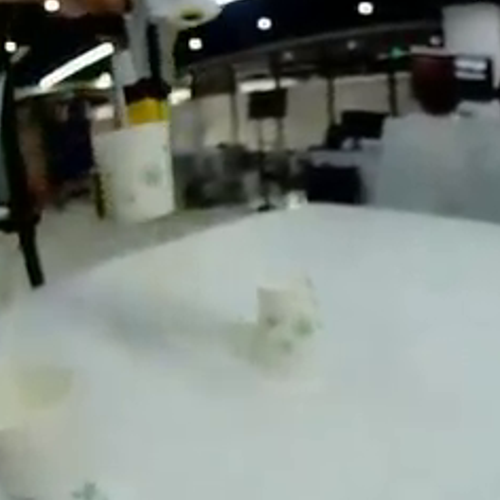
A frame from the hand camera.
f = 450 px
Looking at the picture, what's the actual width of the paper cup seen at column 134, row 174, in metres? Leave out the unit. 0.059
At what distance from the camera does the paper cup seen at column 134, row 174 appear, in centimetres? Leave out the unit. 36.0
